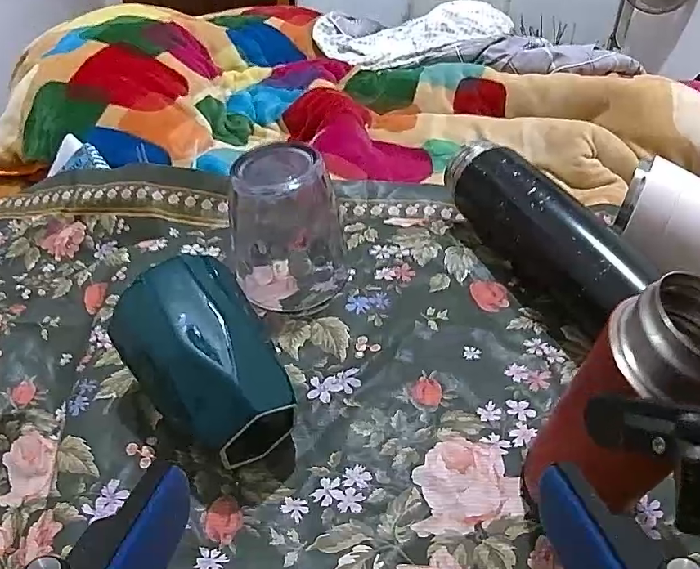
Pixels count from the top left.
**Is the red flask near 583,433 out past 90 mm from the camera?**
yes

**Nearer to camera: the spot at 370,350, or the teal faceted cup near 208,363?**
teal faceted cup near 208,363

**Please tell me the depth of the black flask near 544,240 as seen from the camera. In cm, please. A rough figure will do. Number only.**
28

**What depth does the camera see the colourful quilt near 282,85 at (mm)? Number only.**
766

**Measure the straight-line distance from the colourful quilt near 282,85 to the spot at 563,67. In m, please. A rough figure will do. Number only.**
0.46

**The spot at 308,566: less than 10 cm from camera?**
no

